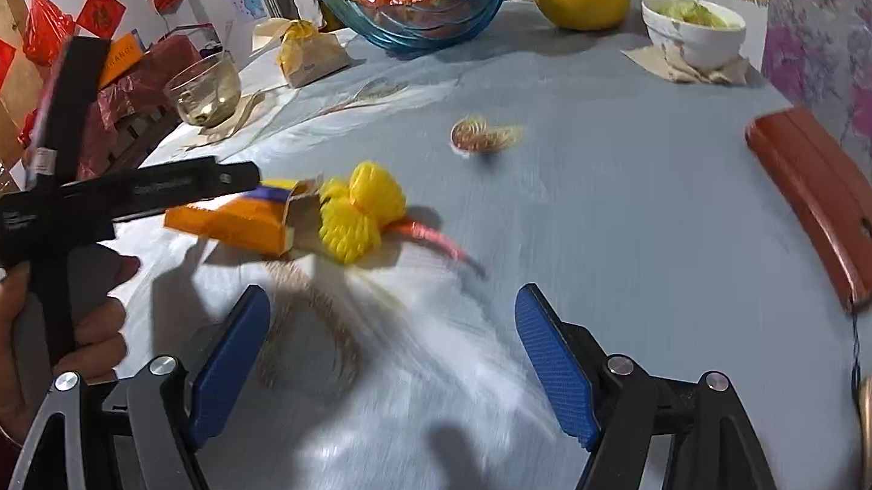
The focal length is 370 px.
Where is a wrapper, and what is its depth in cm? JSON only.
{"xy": [481, 137], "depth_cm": 26.6}
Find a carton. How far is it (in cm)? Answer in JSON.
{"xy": [238, 225], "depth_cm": 22.0}
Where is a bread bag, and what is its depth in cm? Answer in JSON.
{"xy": [311, 55], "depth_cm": 44.9}
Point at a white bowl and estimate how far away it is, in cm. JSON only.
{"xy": [693, 31], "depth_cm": 21.5}
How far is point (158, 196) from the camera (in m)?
0.15
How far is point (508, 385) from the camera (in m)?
0.13
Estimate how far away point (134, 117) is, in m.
1.35
